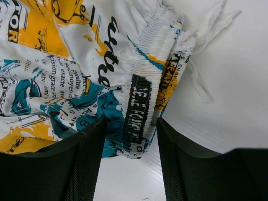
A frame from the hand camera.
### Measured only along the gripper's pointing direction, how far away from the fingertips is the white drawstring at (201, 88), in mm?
43 mm

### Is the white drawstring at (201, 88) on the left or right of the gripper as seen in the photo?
right

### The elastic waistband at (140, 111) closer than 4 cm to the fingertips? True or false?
true

